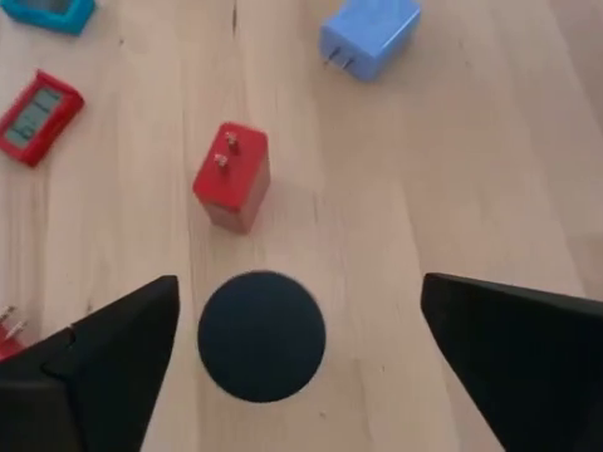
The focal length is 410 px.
> Suppose a leash fixed at the camera lets a toy go as far as the short black cylinder at 260,334 at most. Could the toy get to the small red block at 233,177?
no
> If a scanner moves across this frame right to left, which of the pale blue cube at 369,37 or the short black cylinder at 260,334 gets scanned earlier?
the pale blue cube
> If a spotlight sweeping sideways lit the short black cylinder at 260,334 first and then the pale blue cube at 369,37, which way was it moving, right or left?
right
> Taking image rows numbered from the bottom, is the row of the short black cylinder at 260,334 minus the row of the pale blue cube at 369,37 negative or positive?
negative
> In standard image coordinates, where y grows downward, which of the short black cylinder at 260,334 or the small red block at 233,177 has the smaller y value?
the small red block
> Using top-left origin pixel coordinates, which of the pale blue cube at 369,37 or the small red block at 233,177 has the minimum vertical coordinate?
the pale blue cube
